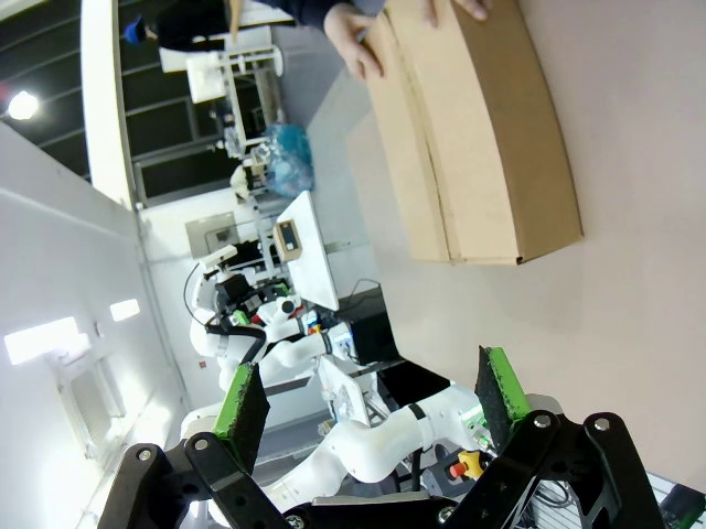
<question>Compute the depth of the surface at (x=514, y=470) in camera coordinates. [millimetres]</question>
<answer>79 mm</answer>
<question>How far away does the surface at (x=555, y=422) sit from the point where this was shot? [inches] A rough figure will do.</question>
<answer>4 in</answer>
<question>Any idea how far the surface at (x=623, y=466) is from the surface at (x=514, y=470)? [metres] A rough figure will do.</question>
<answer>0.03 m</answer>
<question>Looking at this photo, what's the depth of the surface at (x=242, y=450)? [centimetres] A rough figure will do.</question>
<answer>12 cm</answer>
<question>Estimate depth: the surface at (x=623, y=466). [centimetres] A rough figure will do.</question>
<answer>7 cm</answer>
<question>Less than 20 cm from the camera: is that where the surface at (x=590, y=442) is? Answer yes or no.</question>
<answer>yes</answer>
